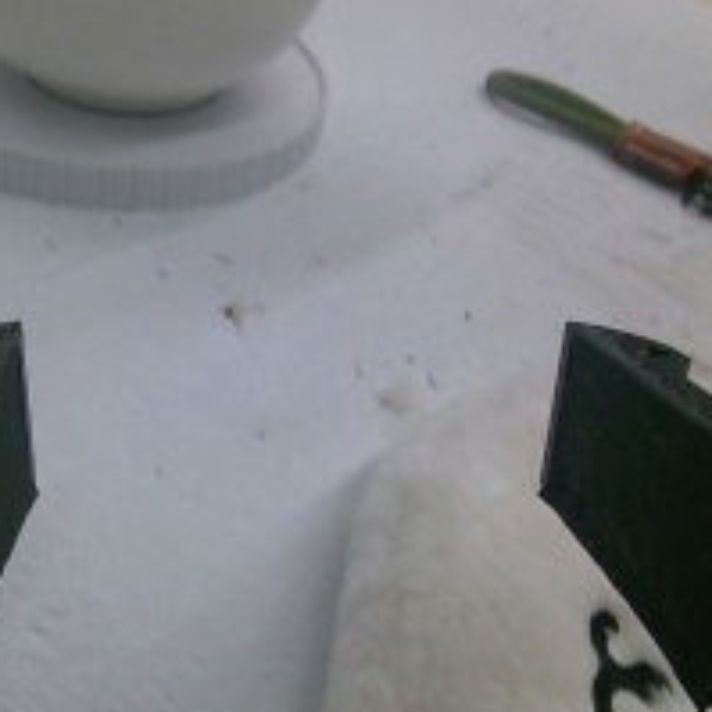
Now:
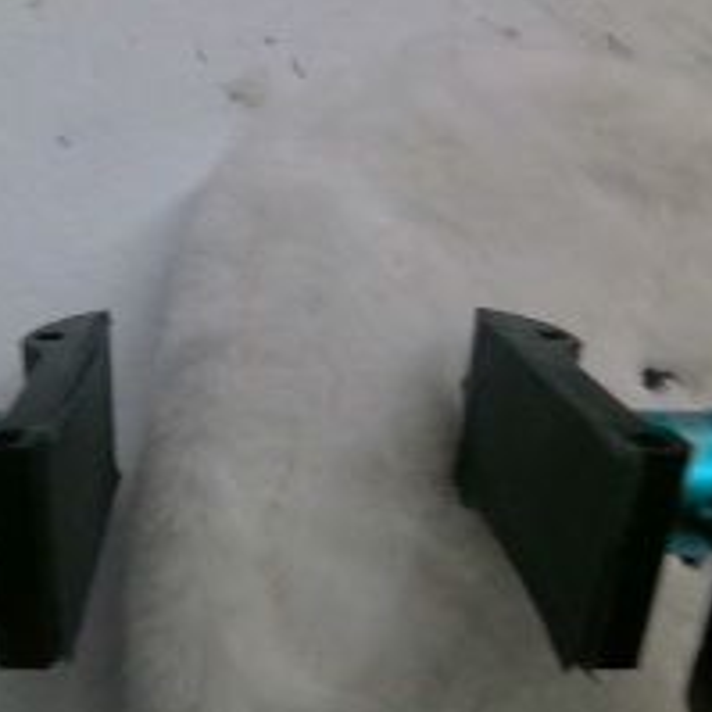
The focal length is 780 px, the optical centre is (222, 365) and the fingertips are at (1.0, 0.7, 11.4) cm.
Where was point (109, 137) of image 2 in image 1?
[291, 433]
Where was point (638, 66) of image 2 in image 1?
out of view
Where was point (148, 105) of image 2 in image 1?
[320, 409]
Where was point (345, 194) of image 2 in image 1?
[468, 477]
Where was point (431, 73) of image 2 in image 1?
[539, 389]
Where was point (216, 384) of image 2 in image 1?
[377, 620]
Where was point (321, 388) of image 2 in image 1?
[452, 613]
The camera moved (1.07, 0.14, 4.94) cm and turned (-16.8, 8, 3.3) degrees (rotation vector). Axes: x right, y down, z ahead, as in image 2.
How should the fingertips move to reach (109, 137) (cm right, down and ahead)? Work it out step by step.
Match in image 1: (291, 433)
Lens distortion: small
With the camera's turn undone = (291, 433) rotated by (16.8, -8, -3.3) degrees = (179, 201)
Disparity in x = 179 - 109 = 70 px
Pixels from centre = 179 - 222 = -43 px
Depth = (focal length * move right - pixels from centre * move ahead) / disparity = (780 * 1.07 - (-43) * 4.94) / 70 = (834.6 - (-212.42)) / 70 = 1047.02 / 70 = 15.0 cm
Right of the camera = (x - centre x) * depth / focal length = (109 - 222) * 15.0 / 780 = -2.2 cm
Down from the camera = (y - centre y) * depth / focal length = (137 - 365) * 15.0 / 780 = -4.4 cm
From the fingertips = (right, down, depth) - fingertips = (-2.2, -4.4, 15.0) - (1.0, 0.7, 11.4) = (-3.2, -5.1, 3.6) cm
If I closed now, would that point be between the fingertips? no
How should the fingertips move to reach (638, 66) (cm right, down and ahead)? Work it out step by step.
Match in image 1: out of view, so can't triangulate
Estimated depth: about 17.8 cm
Right of the camera = (x - centre x) * depth / focal length = (638 - 222) * 17.8 / 780 = 9.5 cm
Down from the camera = (y - centre y) * depth / focal length = (66 - 365) * 17.8 / 780 = -6.8 cm
From the fingertips = (right, down, depth) - fingertips = (9.5, -6.8, 17.8) - (1.0, 0.7, 11.4) = (8.5, -7.5, 6.4) cm
If I closed now, would that point be between the fingertips? no
